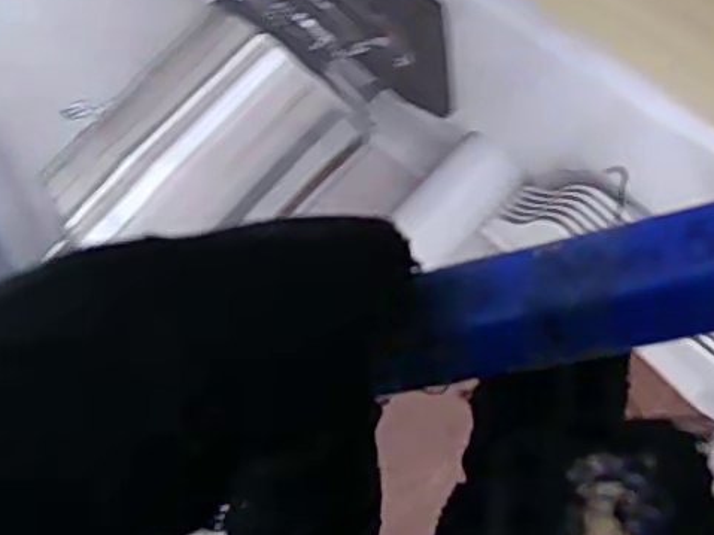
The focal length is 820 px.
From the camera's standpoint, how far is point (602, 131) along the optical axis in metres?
0.563

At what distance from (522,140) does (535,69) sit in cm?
5.6

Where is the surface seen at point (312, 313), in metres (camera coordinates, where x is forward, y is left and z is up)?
(0.080, 0.004, -0.005)

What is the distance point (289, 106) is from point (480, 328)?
0.537 meters

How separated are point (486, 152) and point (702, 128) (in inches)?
6.24

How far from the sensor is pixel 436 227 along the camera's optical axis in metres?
0.592

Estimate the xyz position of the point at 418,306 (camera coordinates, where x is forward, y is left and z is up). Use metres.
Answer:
(0.106, -0.008, -0.005)

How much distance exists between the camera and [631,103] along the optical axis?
0.555 m

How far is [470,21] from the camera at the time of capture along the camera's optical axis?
0.641 meters

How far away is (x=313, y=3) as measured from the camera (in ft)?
2.295

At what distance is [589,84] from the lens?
57.6cm

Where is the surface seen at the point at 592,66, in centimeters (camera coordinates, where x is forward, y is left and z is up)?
(57.5, -16.8, 14.2)

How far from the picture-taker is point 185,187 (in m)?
0.613

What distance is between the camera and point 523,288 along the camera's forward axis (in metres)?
0.100

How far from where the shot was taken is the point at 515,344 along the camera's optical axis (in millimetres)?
100
